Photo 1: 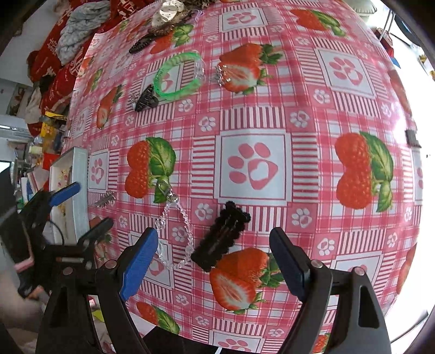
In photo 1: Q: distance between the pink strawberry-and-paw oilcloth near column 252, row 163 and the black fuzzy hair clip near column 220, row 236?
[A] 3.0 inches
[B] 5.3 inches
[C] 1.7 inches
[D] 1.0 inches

A

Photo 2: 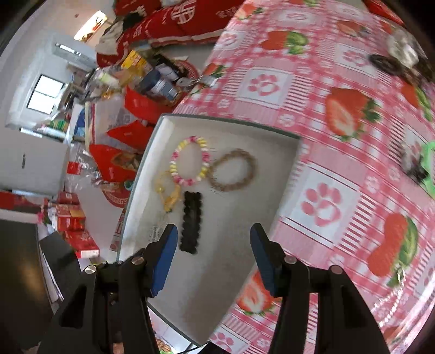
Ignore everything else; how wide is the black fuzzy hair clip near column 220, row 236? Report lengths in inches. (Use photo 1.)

1.1 inches

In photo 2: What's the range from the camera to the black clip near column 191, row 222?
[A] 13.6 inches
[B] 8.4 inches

B

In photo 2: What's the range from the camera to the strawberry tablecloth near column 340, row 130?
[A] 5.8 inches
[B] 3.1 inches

A

